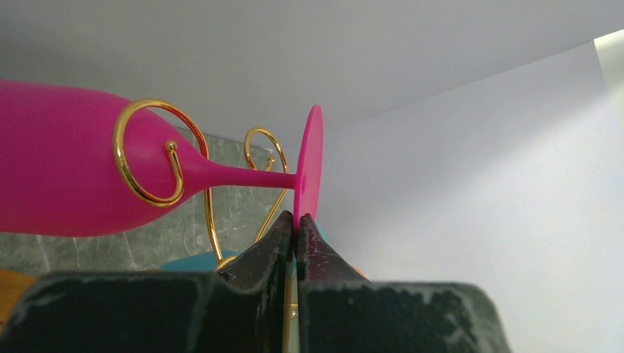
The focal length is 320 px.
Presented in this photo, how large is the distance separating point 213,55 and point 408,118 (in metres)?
0.602

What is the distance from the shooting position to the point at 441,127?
2.811 ft

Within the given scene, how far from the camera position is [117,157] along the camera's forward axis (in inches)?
4.68

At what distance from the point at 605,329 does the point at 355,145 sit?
0.735 meters

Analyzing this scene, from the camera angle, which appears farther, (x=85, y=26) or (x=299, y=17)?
(x=299, y=17)

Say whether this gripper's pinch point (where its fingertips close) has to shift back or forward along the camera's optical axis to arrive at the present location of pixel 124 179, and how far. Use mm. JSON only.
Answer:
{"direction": "back", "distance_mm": 29}

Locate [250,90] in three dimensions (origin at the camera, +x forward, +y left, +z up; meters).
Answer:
(0.586, 0.112, 0.164)

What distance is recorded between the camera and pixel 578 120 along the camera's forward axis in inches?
29.36

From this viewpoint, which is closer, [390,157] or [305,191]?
[305,191]

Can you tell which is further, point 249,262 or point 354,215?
point 354,215

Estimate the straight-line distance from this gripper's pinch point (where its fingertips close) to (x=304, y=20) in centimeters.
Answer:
36.1

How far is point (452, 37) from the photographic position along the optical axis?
1.856 ft

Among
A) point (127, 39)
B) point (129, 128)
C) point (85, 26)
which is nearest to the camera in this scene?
point (129, 128)

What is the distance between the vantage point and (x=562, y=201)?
2.476 ft

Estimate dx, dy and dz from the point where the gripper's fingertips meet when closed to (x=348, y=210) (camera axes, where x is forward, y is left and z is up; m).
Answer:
(0.800, -0.117, -0.078)

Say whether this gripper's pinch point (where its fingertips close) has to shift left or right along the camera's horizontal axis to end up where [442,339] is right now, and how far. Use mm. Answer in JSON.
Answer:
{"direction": "right", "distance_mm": 19}

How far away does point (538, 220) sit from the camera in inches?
30.38

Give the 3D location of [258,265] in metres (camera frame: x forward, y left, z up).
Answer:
(0.084, 0.014, -0.023)

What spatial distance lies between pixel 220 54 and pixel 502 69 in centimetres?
69.7

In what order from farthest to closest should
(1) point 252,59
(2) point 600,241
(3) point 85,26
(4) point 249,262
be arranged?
(2) point 600,241
(1) point 252,59
(3) point 85,26
(4) point 249,262

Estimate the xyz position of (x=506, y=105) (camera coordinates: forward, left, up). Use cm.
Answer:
(80.1, -49.7, 18.6)

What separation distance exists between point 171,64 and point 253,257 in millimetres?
447

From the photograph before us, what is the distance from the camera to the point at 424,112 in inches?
34.43

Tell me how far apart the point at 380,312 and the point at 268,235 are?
8.0cm

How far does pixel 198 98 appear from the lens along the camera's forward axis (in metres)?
0.566

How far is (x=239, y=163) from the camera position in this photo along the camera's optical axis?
0.818 m
